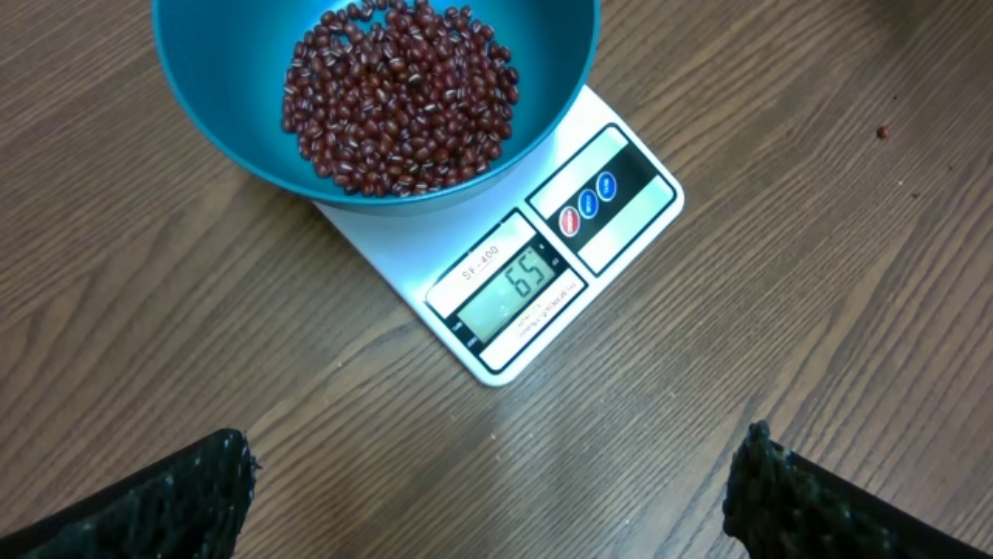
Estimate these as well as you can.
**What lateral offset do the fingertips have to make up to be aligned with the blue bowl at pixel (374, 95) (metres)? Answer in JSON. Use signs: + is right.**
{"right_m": -0.059}

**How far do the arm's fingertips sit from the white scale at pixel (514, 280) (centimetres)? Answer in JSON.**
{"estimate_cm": 16.6}

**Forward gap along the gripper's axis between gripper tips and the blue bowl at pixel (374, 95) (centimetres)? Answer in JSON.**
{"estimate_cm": 18.3}

